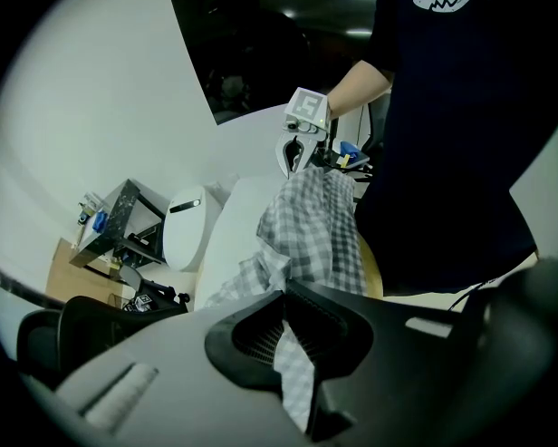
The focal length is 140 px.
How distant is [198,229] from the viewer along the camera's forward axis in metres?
0.831

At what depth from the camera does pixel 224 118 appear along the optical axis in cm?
41.1

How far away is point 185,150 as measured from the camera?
30.70 inches

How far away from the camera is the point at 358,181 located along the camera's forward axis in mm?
1333

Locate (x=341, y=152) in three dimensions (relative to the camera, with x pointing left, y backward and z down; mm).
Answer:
(-407, -784, -463)

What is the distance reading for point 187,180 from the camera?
38.23 inches

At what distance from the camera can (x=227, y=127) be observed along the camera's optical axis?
2.541ft

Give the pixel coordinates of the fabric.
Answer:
(308,215)

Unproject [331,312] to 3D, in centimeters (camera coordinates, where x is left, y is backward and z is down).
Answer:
(-2.7, -6.2, 4.7)

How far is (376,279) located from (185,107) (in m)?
1.238

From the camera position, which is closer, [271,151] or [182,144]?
[182,144]

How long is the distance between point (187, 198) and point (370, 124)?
5.194 feet

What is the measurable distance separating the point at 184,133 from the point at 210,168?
32.7cm

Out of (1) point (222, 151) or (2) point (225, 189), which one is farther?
(2) point (225, 189)

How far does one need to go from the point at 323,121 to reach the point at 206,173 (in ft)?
3.449

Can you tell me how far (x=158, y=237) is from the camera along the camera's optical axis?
0.999 m

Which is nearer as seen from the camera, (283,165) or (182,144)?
(283,165)

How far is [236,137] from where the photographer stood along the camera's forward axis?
0.854m
